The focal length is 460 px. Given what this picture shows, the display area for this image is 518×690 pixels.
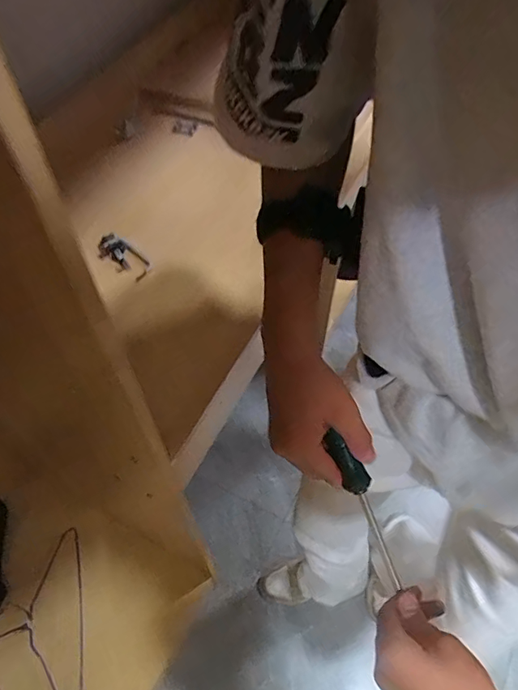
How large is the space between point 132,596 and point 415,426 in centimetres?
85.5

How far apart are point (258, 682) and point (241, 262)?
91.3cm

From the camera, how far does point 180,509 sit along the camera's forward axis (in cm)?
114.9

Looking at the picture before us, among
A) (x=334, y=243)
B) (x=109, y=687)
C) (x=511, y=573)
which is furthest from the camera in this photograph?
(x=109, y=687)

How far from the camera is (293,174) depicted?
1.230 feet

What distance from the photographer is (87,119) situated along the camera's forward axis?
3.352 ft

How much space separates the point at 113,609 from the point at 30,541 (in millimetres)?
276

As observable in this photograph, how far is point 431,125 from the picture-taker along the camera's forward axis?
23.0 cm

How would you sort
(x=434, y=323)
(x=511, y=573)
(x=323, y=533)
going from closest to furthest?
(x=434, y=323) → (x=511, y=573) → (x=323, y=533)

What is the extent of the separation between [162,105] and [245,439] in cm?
78.9

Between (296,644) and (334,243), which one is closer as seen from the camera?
(334,243)

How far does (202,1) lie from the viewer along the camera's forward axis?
1171mm

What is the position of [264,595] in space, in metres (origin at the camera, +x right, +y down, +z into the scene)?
(0.014, 0.609, 1.045)

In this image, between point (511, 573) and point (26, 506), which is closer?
point (511, 573)

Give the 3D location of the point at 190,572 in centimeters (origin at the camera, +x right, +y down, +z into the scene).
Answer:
(-17.2, 57.4, 107.6)

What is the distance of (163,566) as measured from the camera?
3.509 ft

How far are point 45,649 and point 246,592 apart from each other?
47.9 centimetres

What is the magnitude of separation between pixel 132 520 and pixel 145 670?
0.337m

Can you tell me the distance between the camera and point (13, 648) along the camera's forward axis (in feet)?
2.997

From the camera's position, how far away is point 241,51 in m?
0.302

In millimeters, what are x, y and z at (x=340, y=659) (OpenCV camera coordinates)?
(187, 729, 993)

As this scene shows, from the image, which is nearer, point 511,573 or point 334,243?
point 334,243

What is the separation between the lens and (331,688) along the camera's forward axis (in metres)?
0.960
